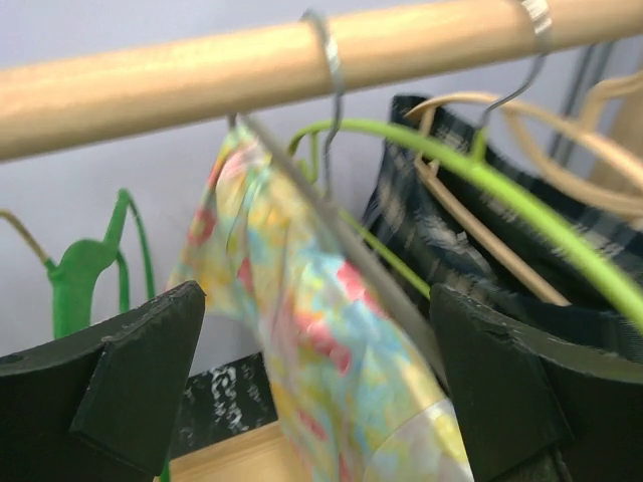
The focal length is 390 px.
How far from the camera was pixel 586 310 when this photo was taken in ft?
0.646

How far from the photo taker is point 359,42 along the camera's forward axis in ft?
0.457

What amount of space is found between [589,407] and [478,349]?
0.043 metres

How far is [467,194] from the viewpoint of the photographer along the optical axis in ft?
1.122

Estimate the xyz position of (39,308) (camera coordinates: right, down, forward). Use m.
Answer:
(-0.357, 0.081, 0.487)

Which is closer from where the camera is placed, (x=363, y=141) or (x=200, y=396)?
(x=363, y=141)

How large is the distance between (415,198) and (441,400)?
21.0 cm

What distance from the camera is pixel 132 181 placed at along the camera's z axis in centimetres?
43.4

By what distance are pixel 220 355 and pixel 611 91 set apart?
0.637 meters

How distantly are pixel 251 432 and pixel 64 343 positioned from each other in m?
0.531

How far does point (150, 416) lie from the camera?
4.02 inches

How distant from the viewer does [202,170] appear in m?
0.457

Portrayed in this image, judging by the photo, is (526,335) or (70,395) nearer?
(70,395)

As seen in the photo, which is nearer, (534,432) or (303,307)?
(534,432)

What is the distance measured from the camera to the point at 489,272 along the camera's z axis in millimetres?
272

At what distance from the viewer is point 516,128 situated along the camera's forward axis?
27.2 centimetres

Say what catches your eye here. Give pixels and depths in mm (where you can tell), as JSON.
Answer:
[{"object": "grey wire hanger", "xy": [332, 211]}, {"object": "floral garment", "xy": [332, 331], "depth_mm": 218}]

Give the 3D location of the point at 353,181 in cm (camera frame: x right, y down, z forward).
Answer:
(4.2, -8.9, 54.9)
